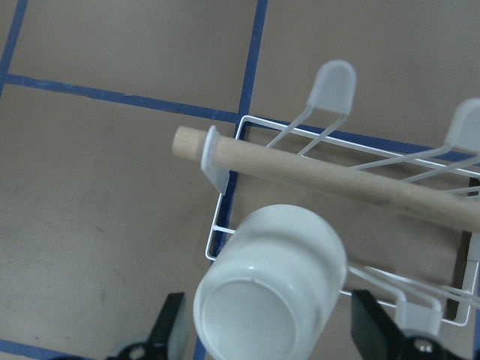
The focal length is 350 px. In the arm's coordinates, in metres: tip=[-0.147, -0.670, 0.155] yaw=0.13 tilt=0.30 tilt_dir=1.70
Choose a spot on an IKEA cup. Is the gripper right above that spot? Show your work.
IKEA cup: pixel (277, 263)
Where the gripper would land: (267, 305)
Gap right in the image: about 0.004 m
Gap up in the image: about 0.019 m
Image right, in the arm's axes = (cos(yaw), sin(yaw)) = (cos(0.13), sin(0.13)) = (0.992, 0.130)
Image up, in the arm's axes = (-sin(yaw), cos(yaw)) = (-0.130, 0.992)
Move = gap right * image right + gap up * image up = 0.004 * (0.992, 0.130) + 0.019 * (-0.130, 0.992) = (0.001, 0.019) m
Goal = tip + move = (-0.147, -0.670) + (0.001, 0.019) = (-0.146, -0.651) m
Length of the move = sqrt(0.001^2 + 0.019^2) = 0.019 m
Lined up (within 0.02 m)? 0.019 < 0.02, so yes
